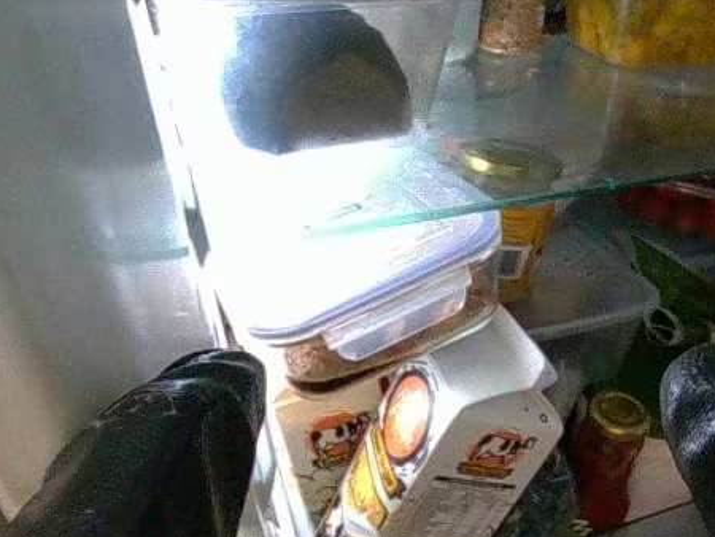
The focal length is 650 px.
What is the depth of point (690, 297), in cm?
43.1
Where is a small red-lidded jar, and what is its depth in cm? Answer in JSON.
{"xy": [615, 424], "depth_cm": 39.0}
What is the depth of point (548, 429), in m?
0.338
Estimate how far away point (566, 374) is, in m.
0.394
